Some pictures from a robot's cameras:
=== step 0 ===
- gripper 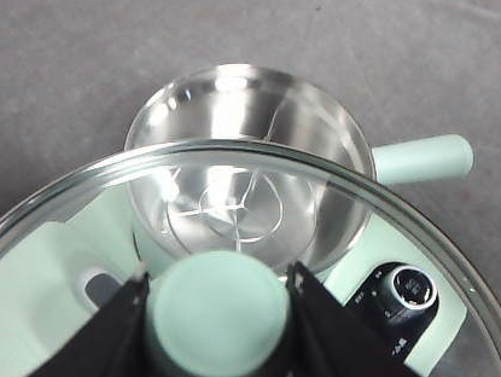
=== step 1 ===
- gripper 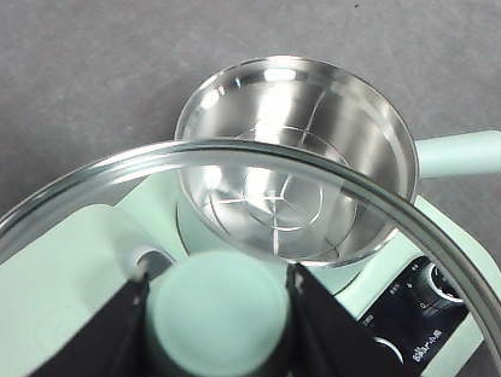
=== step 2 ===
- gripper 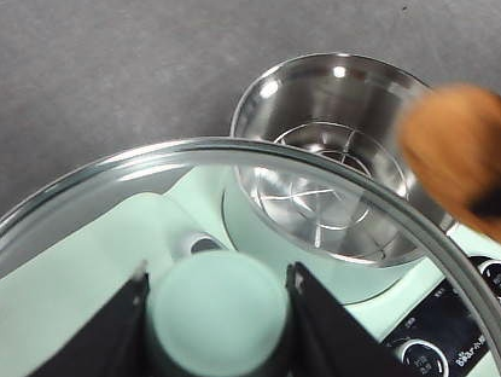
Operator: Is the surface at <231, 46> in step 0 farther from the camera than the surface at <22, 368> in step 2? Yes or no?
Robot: yes
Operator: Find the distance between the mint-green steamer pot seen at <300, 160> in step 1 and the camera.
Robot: 18.1 centimetres
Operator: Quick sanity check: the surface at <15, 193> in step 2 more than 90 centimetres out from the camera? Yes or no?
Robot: no
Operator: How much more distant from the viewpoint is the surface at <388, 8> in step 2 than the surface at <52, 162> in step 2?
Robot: 14.0 centimetres
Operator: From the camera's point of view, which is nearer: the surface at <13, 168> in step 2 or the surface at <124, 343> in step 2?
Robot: the surface at <124, 343> in step 2
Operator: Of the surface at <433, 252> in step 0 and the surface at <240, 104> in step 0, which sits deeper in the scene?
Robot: the surface at <240, 104> in step 0
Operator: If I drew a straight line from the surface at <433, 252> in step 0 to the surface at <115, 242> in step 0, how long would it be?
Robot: 27.9 centimetres
